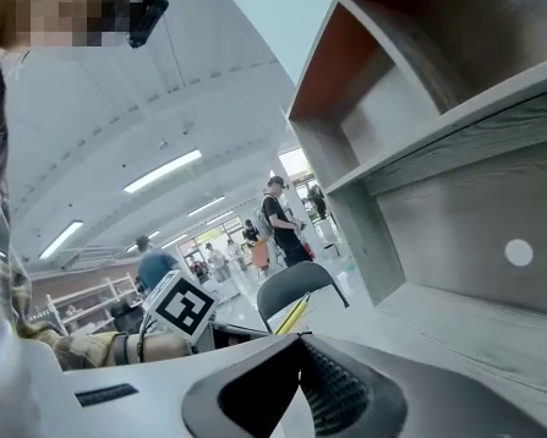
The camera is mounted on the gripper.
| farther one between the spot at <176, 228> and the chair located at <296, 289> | spot at <176, 228> |
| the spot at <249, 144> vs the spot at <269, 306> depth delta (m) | 2.8 |
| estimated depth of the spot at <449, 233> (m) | 0.3 |
